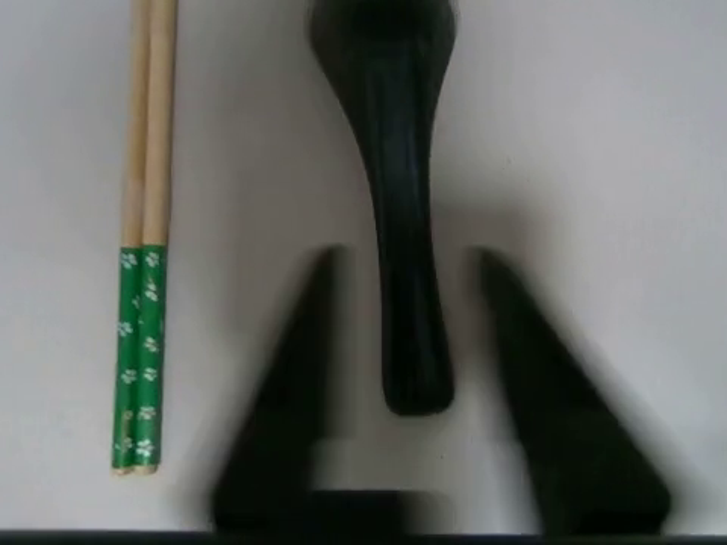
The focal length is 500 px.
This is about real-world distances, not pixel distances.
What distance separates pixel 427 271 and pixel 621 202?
71 mm

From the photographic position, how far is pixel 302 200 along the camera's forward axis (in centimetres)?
16.9

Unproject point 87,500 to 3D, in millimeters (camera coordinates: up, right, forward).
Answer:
(-82, -99, 179)

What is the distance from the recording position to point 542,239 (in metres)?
0.17

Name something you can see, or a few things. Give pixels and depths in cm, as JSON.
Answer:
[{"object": "black spoon", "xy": [403, 182], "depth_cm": 14.4}]

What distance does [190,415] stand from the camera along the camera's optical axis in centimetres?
17.4

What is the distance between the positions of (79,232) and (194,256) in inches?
1.70

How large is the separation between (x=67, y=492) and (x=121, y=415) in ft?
0.15

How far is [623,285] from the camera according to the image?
164 millimetres

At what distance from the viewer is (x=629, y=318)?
0.16 m

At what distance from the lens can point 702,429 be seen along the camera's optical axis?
16.6cm

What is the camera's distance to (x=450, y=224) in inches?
6.55

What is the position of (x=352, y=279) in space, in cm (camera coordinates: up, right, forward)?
(-0.2, -0.4, 16.6)

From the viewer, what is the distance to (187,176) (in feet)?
0.56

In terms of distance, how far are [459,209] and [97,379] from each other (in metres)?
0.14
